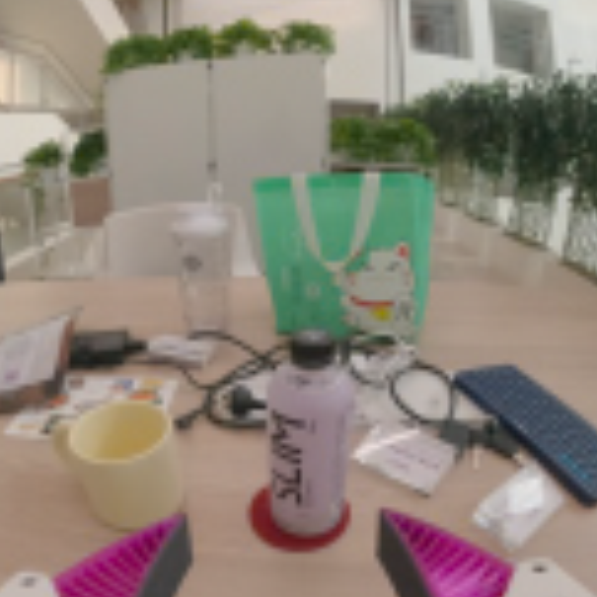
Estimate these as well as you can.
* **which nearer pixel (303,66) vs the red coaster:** the red coaster
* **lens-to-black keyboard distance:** 44.6 cm
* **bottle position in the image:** (313,431)
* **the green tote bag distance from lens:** 61.6 cm
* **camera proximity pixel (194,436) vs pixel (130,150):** pixel (194,436)
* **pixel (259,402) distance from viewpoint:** 49.0 cm
